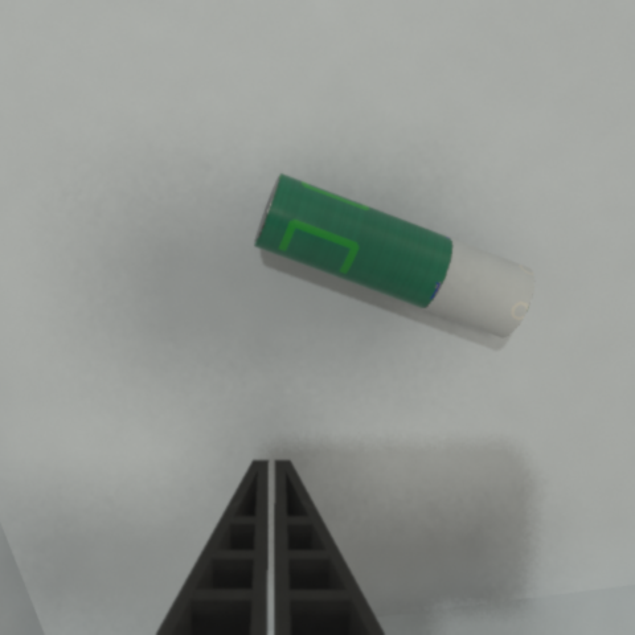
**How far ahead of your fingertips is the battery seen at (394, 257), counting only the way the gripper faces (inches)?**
Looking down the gripper's axis, the fingertips are behind the battery seen at (394, 257) by 2.6 inches.

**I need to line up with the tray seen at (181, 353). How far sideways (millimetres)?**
Relative to the jaws, the side-to-side position of the tray seen at (181, 353) is 24 millimetres to the left.

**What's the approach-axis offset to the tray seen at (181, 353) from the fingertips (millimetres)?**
Projected onto the approach axis, the distance from the fingertips to the tray seen at (181, 353) comes to 88 millimetres.

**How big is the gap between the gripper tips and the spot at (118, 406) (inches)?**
From the end effector fingertips to the spot at (118, 406) it is 4.0 inches.

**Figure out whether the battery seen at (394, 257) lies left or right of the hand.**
Measured against the claw, the battery seen at (394, 257) lies right.

